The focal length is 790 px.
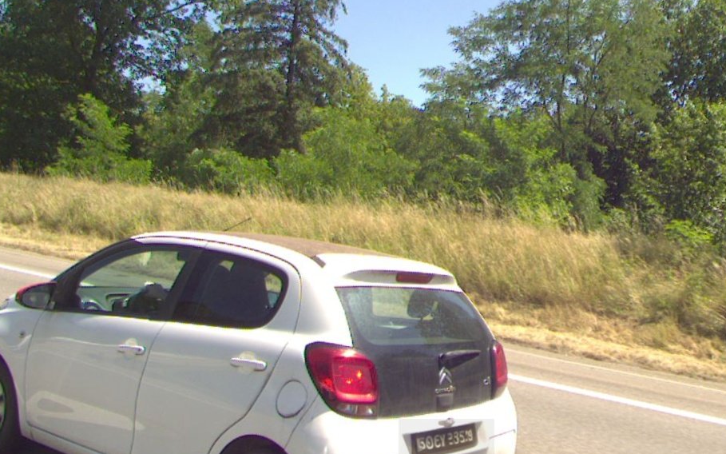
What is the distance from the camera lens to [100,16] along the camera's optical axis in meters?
41.4

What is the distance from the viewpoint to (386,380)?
3157 millimetres

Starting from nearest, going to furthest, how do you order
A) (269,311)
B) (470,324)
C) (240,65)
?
1. (470,324)
2. (269,311)
3. (240,65)

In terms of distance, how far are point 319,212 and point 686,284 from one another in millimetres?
12740

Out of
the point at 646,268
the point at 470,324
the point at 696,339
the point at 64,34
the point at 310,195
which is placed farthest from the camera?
the point at 64,34

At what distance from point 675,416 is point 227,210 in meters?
19.2

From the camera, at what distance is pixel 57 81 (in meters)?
44.9

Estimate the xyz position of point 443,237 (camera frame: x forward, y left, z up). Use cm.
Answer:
(1992, -207, -26)

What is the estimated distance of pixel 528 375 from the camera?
2.88 m

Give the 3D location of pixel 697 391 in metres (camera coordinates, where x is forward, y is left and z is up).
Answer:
(11.32, -5.10, -2.42)

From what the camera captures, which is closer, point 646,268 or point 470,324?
point 470,324

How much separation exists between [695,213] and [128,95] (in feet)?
97.6

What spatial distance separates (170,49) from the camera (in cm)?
4431

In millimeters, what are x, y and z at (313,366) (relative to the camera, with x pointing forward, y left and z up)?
(3421, 200, -572)

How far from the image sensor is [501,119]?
27.1 meters

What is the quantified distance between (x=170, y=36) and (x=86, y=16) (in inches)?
221

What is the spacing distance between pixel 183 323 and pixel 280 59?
31.9 metres

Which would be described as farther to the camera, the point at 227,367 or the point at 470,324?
the point at 227,367

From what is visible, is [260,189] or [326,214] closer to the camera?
[326,214]

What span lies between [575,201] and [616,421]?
18.6 meters

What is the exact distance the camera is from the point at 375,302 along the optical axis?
3.53 metres

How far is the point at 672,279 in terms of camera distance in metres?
15.1

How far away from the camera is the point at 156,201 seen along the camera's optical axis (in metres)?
28.9
